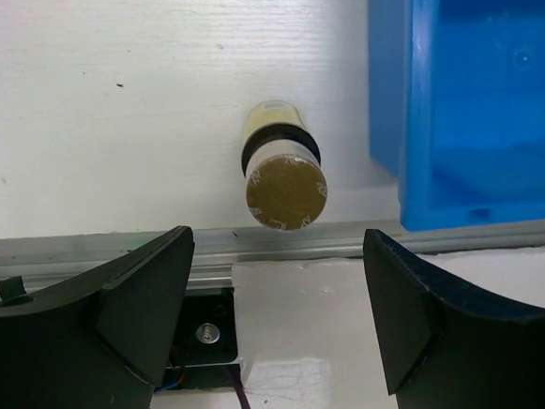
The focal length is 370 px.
does the blue bin near x=482, y=51 fall within 44 centimetres of gripper tips
Write 1 for yes and 0 for no.
1
What's the left-right separation from the fingertips to the cylinder near x=287, y=187 in centimetres? Reply in plain English.
In the left-right direction, the cylinder near x=287, y=187 is displaced from the claw by 0.5 centimetres to the right.
What's the camera's distance to the cylinder near x=287, y=187 in centimetres? Reply in plain English.
Looking through the camera, the cylinder near x=287, y=187 is about 12.3 centimetres away.
